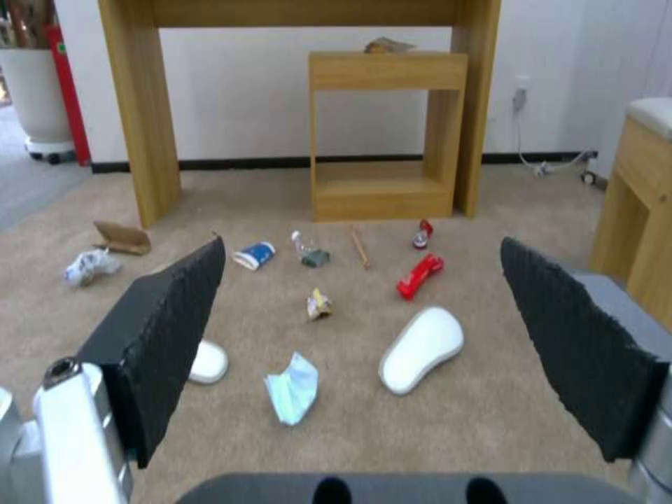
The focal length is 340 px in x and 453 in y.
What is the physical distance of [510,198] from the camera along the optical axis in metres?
1.58

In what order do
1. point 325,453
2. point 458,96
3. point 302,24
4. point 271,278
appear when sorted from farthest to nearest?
point 302,24 > point 458,96 > point 271,278 > point 325,453

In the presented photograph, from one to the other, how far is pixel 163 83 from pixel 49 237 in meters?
0.66

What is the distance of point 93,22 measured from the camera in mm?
1669

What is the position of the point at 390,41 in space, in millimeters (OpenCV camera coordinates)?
(218, -628, 1337)

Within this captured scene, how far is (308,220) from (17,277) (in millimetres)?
987

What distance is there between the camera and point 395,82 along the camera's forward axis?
123.2 centimetres

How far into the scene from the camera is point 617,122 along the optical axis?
1.56 metres

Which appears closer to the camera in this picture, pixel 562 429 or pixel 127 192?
pixel 562 429

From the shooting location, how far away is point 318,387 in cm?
73.7

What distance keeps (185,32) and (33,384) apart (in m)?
1.46

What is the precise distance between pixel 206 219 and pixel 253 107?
0.67 meters

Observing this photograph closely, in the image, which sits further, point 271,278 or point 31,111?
point 31,111

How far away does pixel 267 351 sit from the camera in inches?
32.26

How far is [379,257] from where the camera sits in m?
1.17

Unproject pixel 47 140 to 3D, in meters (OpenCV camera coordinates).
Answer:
(-1.742, -0.503, 2.012)

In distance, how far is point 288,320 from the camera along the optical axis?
91.0 centimetres

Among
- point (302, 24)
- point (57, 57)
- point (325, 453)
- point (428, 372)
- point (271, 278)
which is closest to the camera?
point (325, 453)

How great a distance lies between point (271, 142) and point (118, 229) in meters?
0.92

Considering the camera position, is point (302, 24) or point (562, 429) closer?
point (562, 429)

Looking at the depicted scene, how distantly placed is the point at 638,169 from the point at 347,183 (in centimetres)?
95.0

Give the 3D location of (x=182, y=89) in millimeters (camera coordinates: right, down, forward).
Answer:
(-828, -653, 1803)

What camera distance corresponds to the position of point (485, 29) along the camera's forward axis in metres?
1.20
